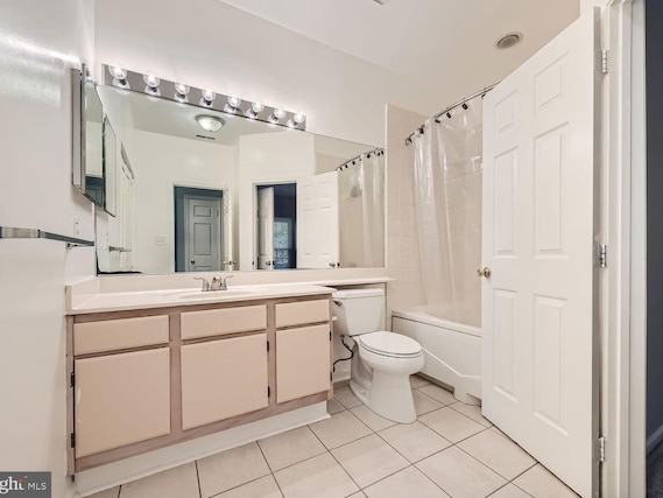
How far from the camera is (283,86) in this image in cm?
228

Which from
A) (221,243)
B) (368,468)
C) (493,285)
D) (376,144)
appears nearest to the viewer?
(368,468)

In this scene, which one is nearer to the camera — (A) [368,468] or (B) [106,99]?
(A) [368,468]

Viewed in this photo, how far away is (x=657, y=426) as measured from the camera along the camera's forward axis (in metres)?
1.49

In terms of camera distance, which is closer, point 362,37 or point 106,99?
point 106,99

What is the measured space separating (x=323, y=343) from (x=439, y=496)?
922 millimetres

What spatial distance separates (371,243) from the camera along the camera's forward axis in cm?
266

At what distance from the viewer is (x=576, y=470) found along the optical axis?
3.89 ft

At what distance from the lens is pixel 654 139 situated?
57.1 inches

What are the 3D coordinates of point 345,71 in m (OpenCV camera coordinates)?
(0.13, -1.55, 2.54)

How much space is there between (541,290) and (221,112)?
7.30ft

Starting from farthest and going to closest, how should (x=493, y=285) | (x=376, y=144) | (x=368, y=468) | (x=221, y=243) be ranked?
(x=376, y=144) → (x=221, y=243) → (x=493, y=285) → (x=368, y=468)

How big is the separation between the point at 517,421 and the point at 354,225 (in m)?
1.74

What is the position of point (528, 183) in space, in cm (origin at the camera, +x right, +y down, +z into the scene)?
(101, -34, 145)

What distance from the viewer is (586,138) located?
116cm

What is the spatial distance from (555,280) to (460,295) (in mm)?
1050

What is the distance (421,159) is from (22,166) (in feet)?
8.07

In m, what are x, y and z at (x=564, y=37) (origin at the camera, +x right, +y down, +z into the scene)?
(1.04, -0.94, 1.26)

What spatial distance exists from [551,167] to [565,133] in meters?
0.15

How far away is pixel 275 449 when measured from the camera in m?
1.59

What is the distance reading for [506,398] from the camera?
158cm

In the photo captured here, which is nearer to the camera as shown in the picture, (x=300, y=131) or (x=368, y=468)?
(x=368, y=468)

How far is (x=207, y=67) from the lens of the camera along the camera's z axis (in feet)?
6.70
